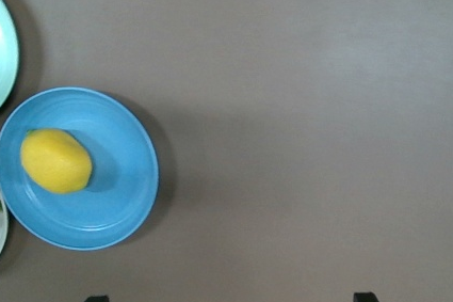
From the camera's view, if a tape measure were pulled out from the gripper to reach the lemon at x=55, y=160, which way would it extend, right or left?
Left.
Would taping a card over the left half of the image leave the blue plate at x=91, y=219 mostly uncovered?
No.
